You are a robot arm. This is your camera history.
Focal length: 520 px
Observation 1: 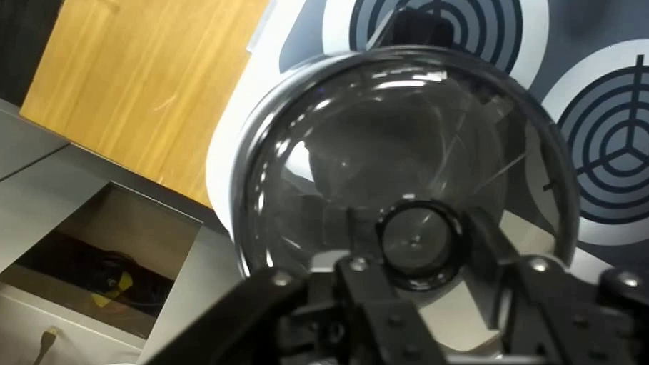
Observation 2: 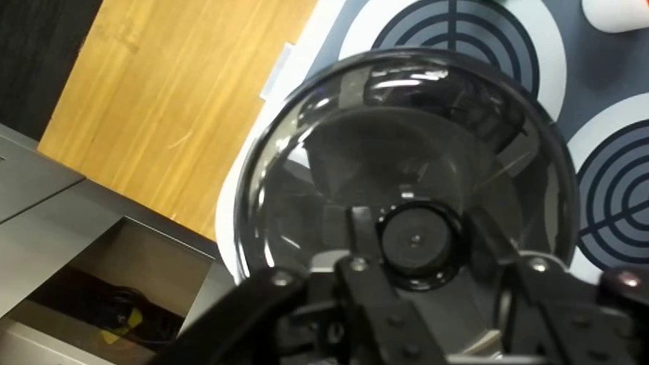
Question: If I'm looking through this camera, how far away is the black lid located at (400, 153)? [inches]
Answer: 6.9

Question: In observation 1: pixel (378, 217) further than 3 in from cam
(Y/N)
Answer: Y

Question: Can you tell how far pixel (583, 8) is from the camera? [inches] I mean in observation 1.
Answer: 10.7

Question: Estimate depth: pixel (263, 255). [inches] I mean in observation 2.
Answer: 7.2

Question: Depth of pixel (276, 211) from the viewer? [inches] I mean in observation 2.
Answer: 7.1

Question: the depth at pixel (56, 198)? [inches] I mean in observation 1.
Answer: 33.6

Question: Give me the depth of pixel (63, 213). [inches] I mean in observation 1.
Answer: 32.3

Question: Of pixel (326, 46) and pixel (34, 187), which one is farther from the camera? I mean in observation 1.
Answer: pixel (34, 187)

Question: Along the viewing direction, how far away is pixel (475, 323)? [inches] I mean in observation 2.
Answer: 7.4

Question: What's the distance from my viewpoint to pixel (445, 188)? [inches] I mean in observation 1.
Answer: 7.0

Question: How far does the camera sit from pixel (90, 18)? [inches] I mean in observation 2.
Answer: 44.7

